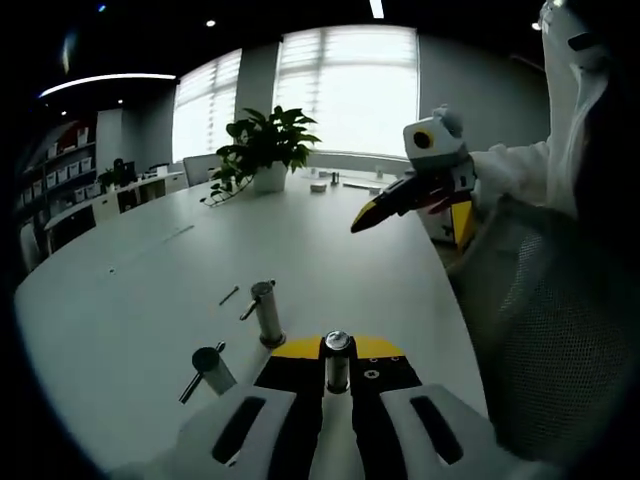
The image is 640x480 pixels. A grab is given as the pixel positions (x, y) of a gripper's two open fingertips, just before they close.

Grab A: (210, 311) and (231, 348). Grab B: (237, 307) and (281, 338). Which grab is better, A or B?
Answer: B

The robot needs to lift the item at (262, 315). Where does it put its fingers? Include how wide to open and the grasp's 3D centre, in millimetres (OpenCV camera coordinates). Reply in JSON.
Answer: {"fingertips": [[240, 306], [294, 327]], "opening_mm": 59, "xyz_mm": [-61, 65, 174]}

